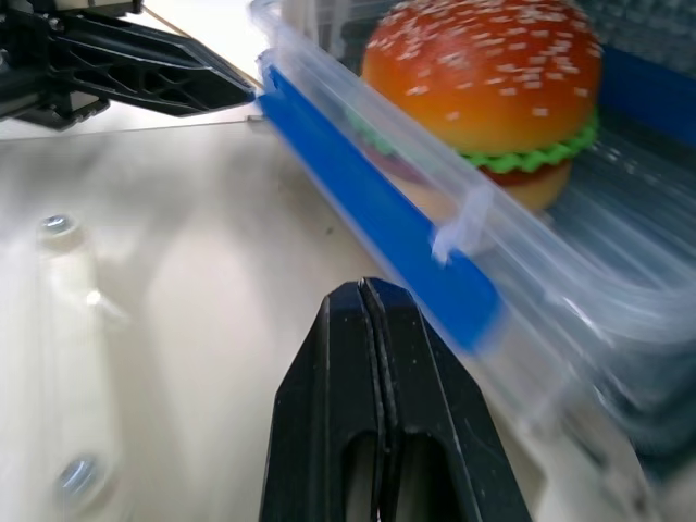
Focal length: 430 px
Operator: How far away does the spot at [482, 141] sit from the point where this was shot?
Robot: About 15.2 cm from the camera.
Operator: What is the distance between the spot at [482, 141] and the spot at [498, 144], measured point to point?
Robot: Around 0.6 cm, point to point.
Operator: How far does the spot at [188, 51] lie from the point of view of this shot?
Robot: I'd estimate 16.0 cm.
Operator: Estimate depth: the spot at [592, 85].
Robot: About 15.9 cm from the camera.
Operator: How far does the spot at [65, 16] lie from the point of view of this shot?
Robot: I'd say 15.4 cm.
